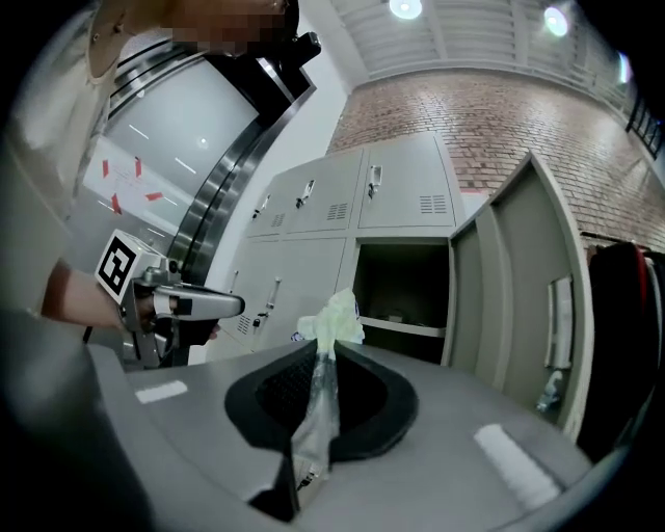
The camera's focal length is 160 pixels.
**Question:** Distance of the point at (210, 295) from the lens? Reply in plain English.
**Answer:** The range from the camera to the point at (210, 295) is 0.158 m.

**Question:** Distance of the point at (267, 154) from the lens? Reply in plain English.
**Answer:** The range from the camera to the point at (267, 154) is 0.840 m.

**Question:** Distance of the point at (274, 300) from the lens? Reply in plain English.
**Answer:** The range from the camera to the point at (274, 300) is 0.496 m.

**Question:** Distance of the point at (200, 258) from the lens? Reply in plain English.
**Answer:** The range from the camera to the point at (200, 258) is 0.570 m.

